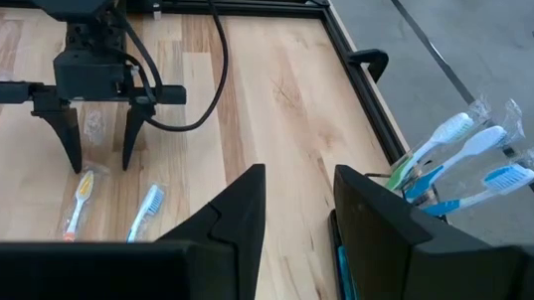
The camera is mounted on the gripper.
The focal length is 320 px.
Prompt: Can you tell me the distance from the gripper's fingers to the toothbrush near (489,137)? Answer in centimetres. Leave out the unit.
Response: 20.7

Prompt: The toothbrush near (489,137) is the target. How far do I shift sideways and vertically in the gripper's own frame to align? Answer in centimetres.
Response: 15.7 to the right and 4.1 down

